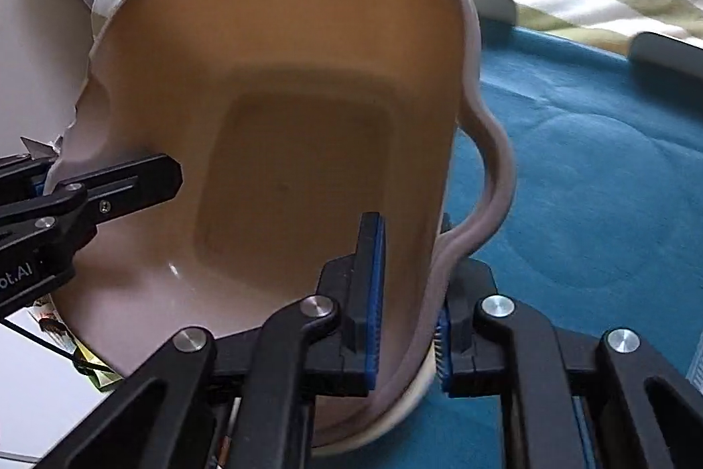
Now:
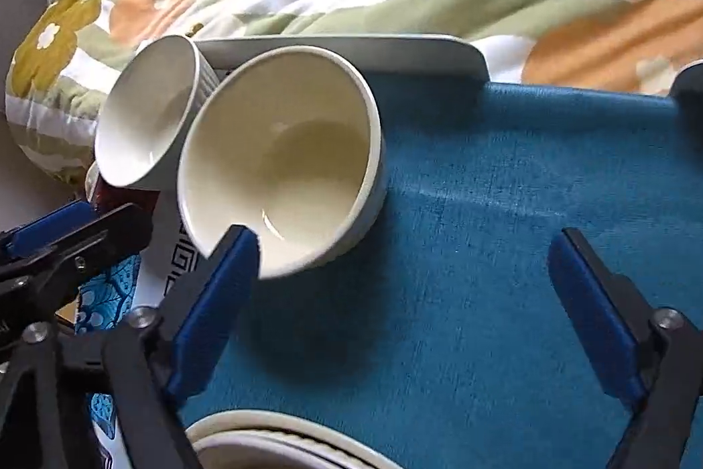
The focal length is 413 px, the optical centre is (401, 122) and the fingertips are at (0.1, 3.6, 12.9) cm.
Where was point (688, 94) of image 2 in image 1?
[643, 60]
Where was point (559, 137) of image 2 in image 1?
[552, 63]
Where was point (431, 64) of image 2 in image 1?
[483, 9]
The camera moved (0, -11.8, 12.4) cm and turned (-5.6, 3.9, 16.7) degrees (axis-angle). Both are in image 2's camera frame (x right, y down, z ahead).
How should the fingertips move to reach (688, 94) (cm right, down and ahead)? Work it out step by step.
Match in image 1: (643, 60)
Lens distortion: too large to triangulate
Depth ≈ 17.6 cm
Right of the camera ≈ 14.9 cm
Down from the camera ≈ -1.5 cm
Offset = (right, down, depth) - fingertips = (14.9, -1.5, 17.6) - (0.1, 3.6, 12.9) = (14.8, -5.1, 4.7) cm
Between the fingers? no
